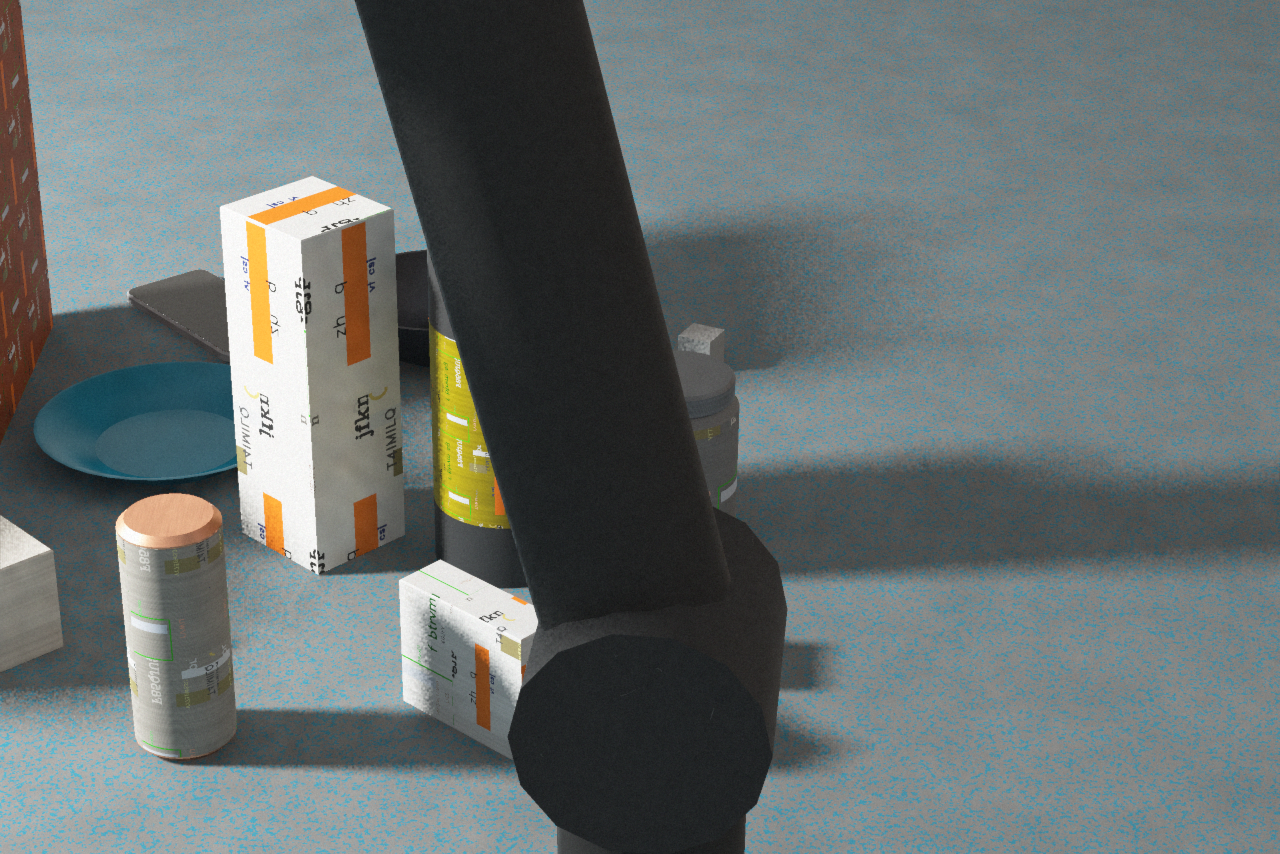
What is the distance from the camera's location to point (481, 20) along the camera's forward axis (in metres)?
0.900

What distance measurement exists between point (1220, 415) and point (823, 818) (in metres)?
0.546

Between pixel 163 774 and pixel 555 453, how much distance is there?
1.426 feet

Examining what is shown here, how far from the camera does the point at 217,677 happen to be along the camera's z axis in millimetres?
1307

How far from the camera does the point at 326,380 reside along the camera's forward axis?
1.446 m

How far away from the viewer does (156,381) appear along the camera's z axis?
1.688 meters

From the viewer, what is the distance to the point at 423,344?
170.3 centimetres

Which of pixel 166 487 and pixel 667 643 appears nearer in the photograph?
pixel 667 643

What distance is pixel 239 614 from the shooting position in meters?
1.454

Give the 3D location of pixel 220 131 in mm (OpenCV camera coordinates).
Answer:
(-356, -251, 2154)

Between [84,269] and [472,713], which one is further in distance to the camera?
[84,269]

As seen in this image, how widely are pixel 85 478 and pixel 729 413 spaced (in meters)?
0.419

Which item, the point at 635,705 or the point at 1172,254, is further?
the point at 1172,254

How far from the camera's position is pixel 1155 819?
1286mm

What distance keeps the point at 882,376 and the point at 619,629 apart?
2.561ft

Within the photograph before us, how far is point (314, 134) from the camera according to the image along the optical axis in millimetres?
2150

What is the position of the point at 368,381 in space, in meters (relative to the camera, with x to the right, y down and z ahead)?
(-0.157, -0.026, 1.471)
